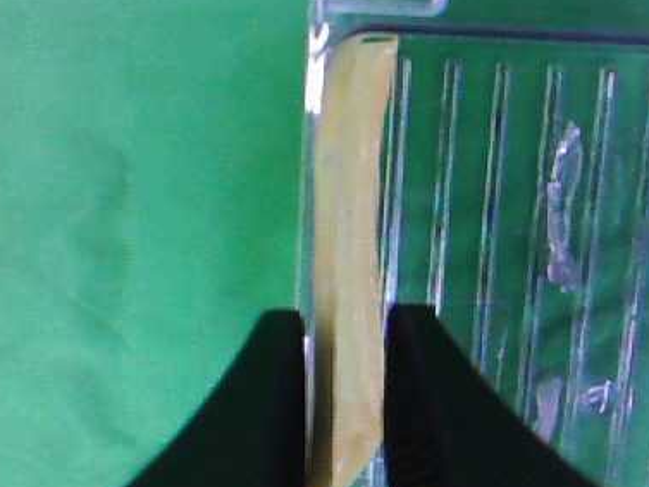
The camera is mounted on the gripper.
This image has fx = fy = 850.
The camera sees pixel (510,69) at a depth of 180mm.
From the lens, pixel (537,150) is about 185mm away.
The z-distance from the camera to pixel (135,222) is 195mm.
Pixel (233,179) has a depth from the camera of 191mm.
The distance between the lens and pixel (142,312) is 202mm.
